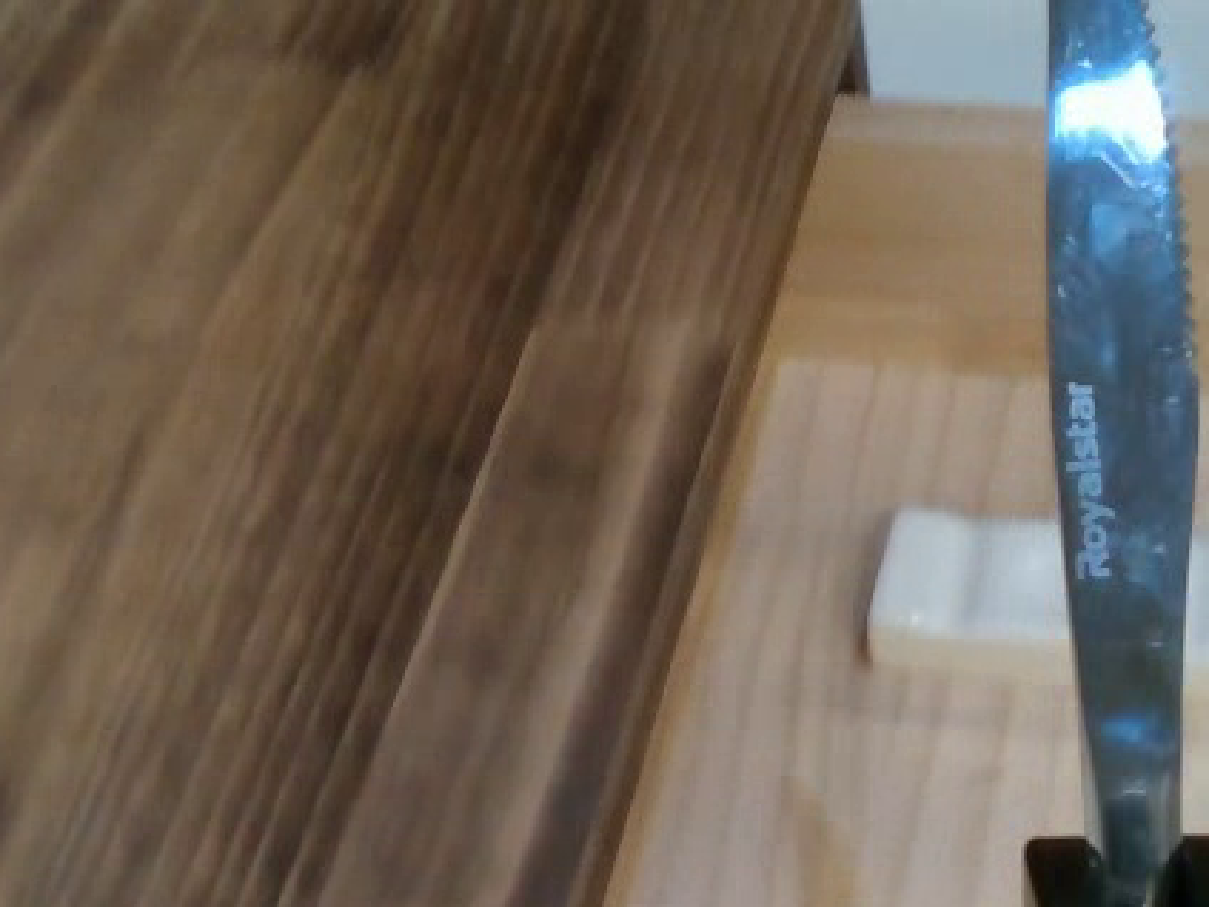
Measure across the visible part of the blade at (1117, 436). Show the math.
Actual size ≈ 1.4 cm
Edges: (1057, 441), (1196, 430)
Apparent size = √((1196 - 1057)² + (441 - 430)²) = 139 px
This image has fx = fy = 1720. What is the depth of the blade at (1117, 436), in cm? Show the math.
Distance from the camera = focal length · actual size / apparent size = 1720 · 1.4 / 139 = 17.3 cm
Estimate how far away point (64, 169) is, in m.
0.442
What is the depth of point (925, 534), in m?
0.470
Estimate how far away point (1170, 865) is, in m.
0.174
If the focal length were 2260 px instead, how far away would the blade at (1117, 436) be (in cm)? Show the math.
Distance from the camera = focal length · actual size / apparent size = 2260 · 1.4 / 139 = 22.8 cm
